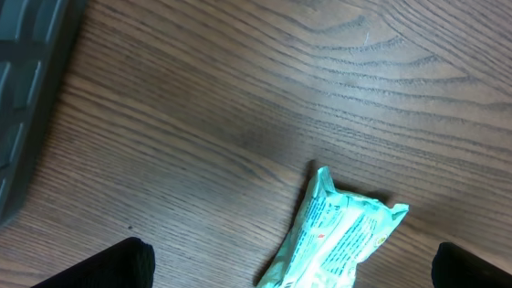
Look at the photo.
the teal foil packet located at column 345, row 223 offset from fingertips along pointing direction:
4 in
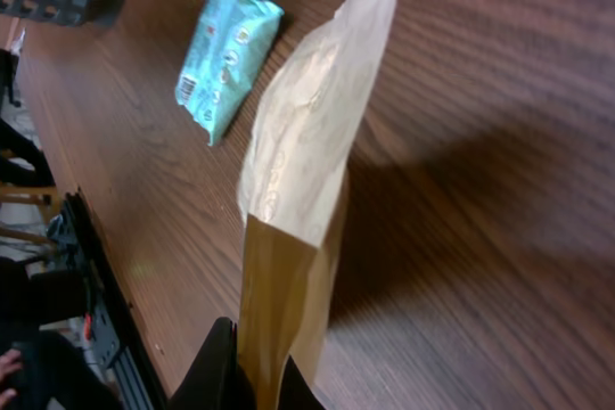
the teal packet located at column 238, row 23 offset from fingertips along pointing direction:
9 in
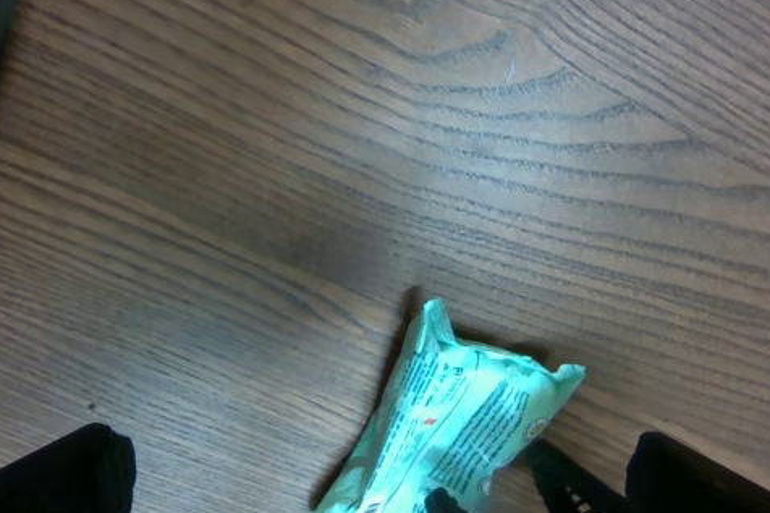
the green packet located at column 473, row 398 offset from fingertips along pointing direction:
4 in
